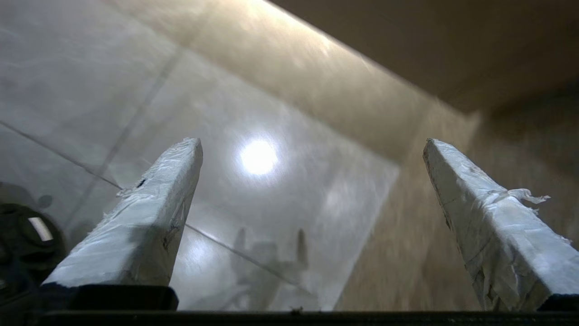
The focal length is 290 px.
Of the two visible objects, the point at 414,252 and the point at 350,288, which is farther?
the point at 350,288

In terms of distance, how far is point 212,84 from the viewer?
65.6 cm

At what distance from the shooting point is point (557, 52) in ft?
1.015

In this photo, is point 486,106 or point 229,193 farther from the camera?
point 229,193

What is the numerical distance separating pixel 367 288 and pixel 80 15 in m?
0.830

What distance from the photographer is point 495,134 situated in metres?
0.429

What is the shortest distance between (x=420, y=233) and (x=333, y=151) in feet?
0.867

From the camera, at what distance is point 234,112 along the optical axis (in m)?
0.653

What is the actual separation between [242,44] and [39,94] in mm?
441

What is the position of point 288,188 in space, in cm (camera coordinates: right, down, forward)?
(-0.8, 5.2, 64.4)

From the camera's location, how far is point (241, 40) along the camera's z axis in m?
0.678

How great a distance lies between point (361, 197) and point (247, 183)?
255 millimetres

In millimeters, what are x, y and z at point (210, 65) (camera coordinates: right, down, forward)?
(-185, -223, 661)

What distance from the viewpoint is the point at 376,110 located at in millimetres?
693

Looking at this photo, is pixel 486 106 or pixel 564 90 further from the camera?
pixel 486 106

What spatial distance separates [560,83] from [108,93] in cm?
76.7

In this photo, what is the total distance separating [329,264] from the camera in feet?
2.067

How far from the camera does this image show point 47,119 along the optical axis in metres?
0.606

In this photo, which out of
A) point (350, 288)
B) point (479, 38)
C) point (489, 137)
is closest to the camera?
point (479, 38)

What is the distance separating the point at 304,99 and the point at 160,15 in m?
0.379

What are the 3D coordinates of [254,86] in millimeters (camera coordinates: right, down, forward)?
(-85, -177, 667)

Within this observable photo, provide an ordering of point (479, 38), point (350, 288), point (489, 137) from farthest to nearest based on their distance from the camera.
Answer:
point (350, 288) → point (489, 137) → point (479, 38)

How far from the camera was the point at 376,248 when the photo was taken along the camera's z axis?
590 mm
